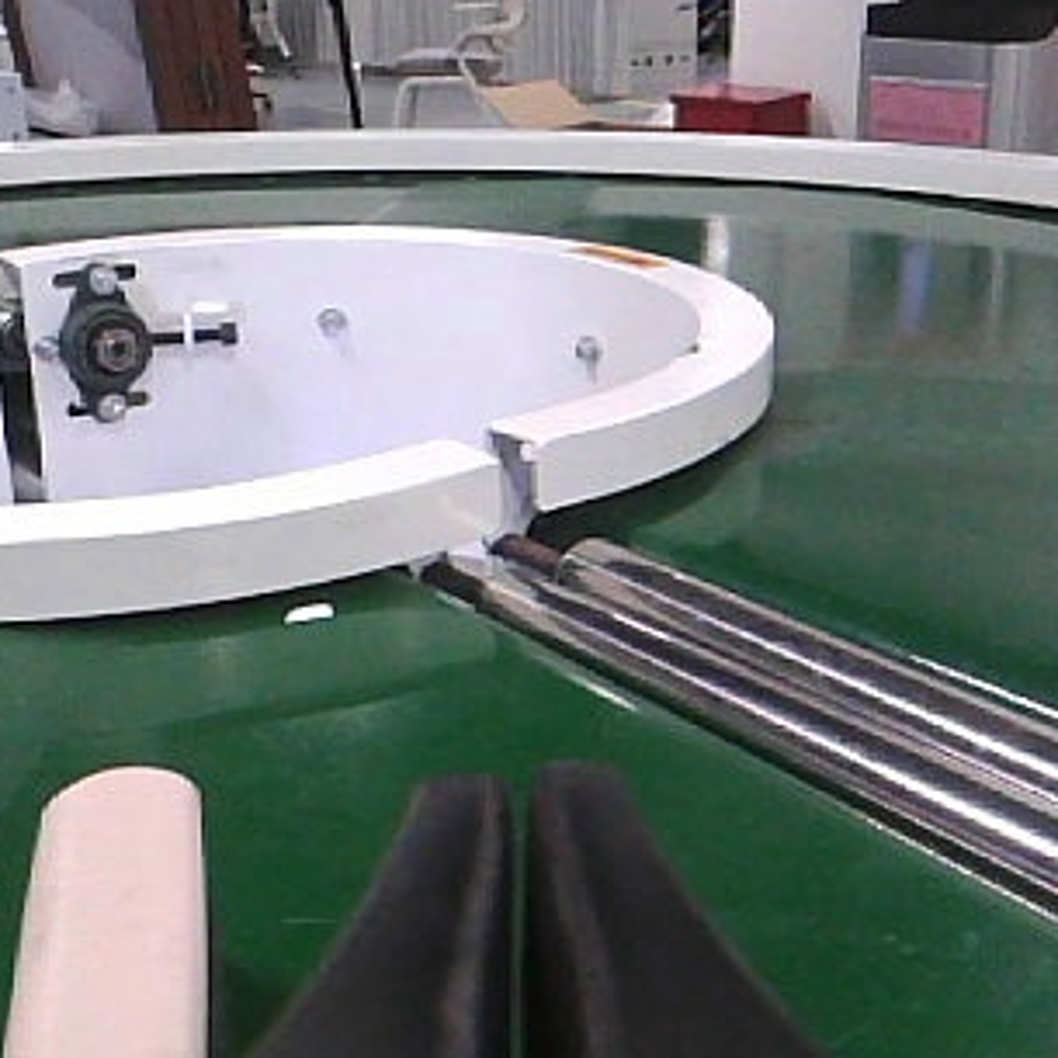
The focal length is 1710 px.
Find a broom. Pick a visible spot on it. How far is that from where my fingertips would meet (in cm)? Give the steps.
Where the fingertips would meet: pixel (507, 894), depth ≈ 12.0 cm
Broom: pixel (105, 1011), depth ≈ 32.6 cm
Ahead = object depth - fingertip depth = 32.6 - 12.0 = 20.6 cm
Right of the fingertips ≈ -7.6 cm
Down from the fingertips ≈ 7.3 cm
Total distance = √(ahead² + right² + down²) = √(20.6² + (-7.6)² + 7.3²) = 23.1 cm
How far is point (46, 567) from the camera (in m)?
0.62
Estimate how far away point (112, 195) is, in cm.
159.0
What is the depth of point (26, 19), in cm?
231.0
